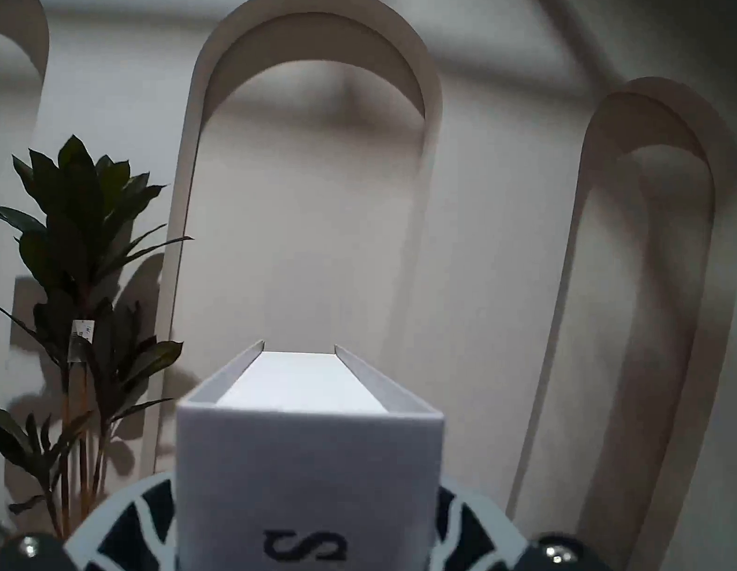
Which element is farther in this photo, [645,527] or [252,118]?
[645,527]

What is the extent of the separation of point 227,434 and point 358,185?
1.625 m

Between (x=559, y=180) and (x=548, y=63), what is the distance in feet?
1.286

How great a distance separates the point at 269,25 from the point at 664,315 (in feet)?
6.182

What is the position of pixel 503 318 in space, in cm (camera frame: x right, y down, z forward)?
(45.0, 10.4, 153.9)

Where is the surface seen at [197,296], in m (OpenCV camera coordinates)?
(-0.606, 0.028, 1.572)

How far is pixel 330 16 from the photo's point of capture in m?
1.619

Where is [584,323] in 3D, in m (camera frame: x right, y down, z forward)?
(0.842, 0.137, 1.799)

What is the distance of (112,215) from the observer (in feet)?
3.713

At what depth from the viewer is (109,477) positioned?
4.421 ft

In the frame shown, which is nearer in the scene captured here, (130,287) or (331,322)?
(130,287)

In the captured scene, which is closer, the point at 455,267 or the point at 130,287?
the point at 130,287

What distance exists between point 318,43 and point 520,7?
0.695 m

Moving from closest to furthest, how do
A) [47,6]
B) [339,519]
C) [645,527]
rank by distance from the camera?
[339,519]
[47,6]
[645,527]

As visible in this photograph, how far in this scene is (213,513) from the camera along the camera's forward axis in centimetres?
7.1

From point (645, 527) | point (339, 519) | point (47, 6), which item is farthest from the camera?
point (645, 527)

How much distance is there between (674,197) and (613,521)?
1371 millimetres

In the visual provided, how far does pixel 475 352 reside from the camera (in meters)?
1.527

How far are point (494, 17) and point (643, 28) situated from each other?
600 mm

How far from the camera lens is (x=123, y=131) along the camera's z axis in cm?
133.4

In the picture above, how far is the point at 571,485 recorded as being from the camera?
5.932 feet

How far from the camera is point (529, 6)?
1.535 m

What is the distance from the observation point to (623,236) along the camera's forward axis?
1.817 meters
